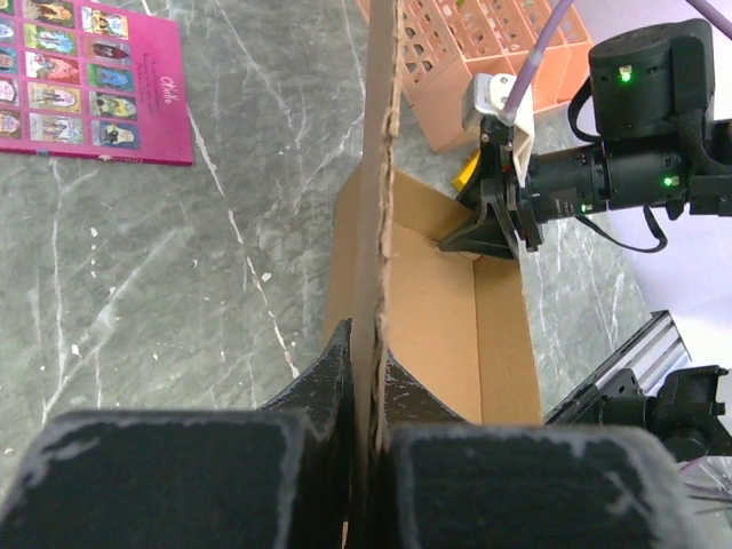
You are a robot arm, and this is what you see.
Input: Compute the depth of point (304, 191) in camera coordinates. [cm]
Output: 41.6 cm
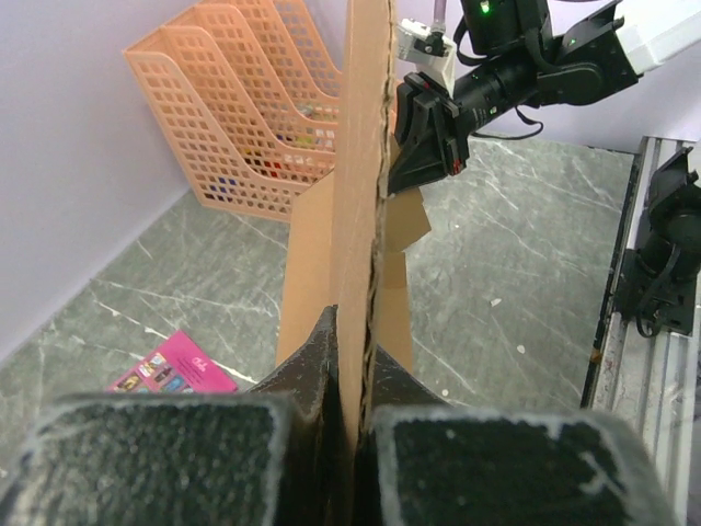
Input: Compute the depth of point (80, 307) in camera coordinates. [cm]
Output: 64.9 cm
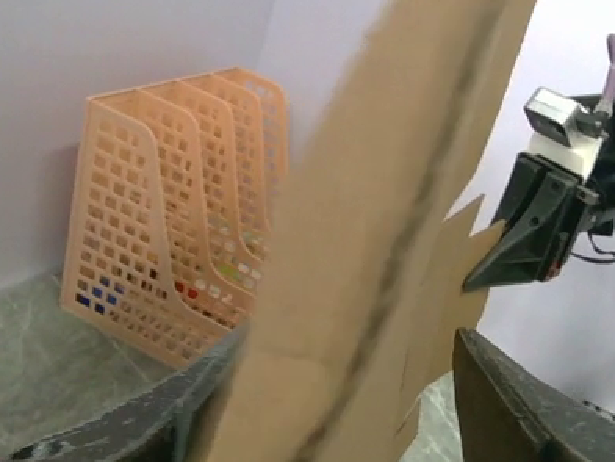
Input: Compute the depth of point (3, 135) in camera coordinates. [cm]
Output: 68.9 cm
